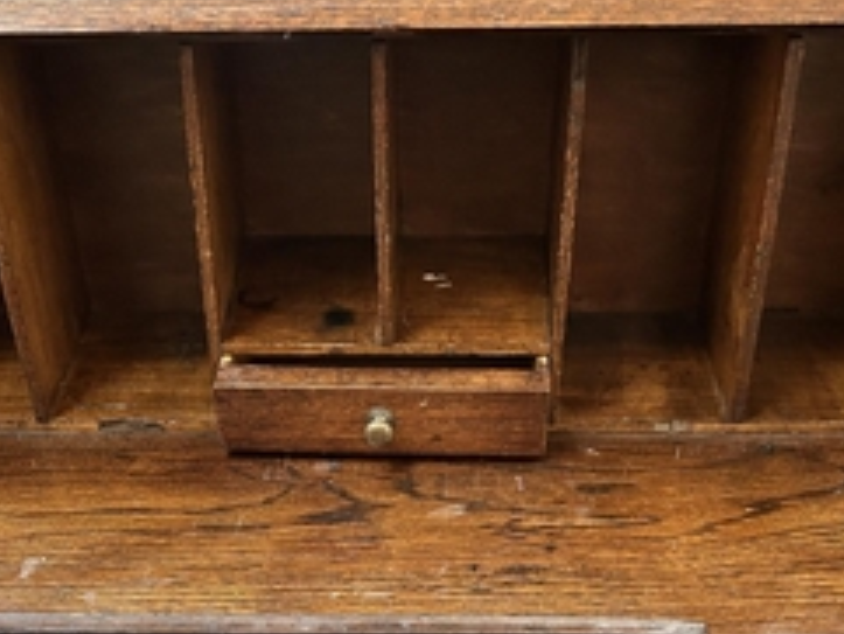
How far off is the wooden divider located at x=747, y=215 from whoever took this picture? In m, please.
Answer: About 1.060 metres
